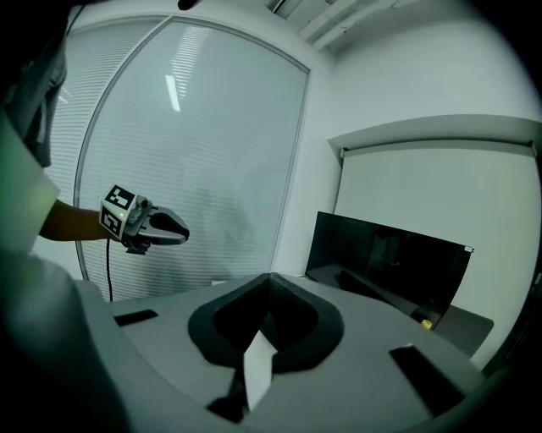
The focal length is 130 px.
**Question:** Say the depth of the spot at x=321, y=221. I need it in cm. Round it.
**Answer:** 63 cm

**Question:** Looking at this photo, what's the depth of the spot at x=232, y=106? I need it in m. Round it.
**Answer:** 0.54 m

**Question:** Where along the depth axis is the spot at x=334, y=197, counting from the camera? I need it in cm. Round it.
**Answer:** 99 cm

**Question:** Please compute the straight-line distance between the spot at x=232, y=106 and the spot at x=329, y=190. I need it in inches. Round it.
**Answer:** 34 in

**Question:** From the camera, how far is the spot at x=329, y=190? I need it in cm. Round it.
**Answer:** 94 cm

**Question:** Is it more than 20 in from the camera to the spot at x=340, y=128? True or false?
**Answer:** True

